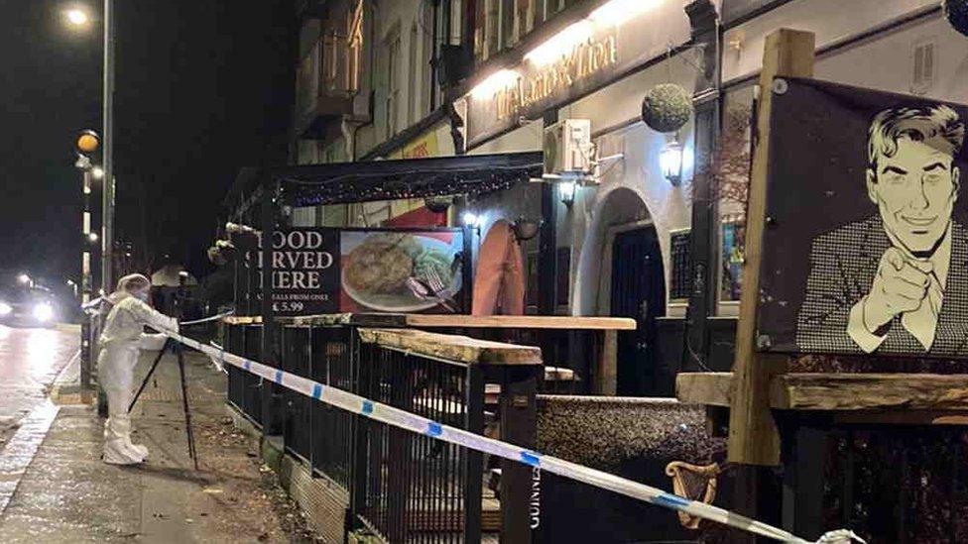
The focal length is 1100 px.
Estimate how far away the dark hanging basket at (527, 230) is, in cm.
1320.3
